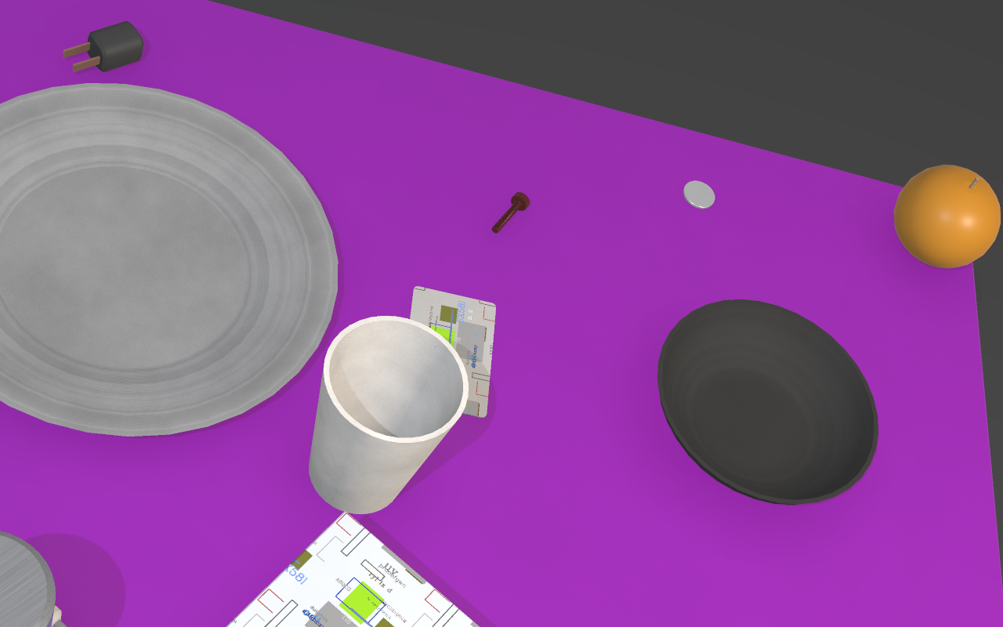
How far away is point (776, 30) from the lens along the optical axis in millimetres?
2388

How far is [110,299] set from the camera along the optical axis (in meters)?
1.011

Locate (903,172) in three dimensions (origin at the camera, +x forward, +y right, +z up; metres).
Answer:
(2.302, 0.538, 0.189)

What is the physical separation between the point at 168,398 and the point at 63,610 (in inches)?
5.36

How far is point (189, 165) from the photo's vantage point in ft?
3.534

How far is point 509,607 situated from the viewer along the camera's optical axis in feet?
3.203

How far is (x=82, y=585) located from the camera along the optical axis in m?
0.913

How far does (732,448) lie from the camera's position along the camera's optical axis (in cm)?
107.7

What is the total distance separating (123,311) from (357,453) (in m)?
0.189

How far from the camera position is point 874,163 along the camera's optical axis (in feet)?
7.530

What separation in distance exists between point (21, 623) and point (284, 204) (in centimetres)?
37.8

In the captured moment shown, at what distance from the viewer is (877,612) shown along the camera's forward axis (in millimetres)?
1044

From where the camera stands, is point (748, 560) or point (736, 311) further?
point (736, 311)

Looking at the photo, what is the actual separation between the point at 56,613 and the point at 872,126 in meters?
1.673

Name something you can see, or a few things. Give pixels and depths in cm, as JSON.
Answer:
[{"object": "coin", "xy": [699, 194], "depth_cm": 119.4}, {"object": "cup", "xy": [387, 399], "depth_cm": 98.5}]

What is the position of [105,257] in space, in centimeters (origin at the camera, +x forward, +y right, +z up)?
(102.6, -23.6, 3.3)

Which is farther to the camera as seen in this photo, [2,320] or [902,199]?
[902,199]

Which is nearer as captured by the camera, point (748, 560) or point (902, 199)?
point (748, 560)
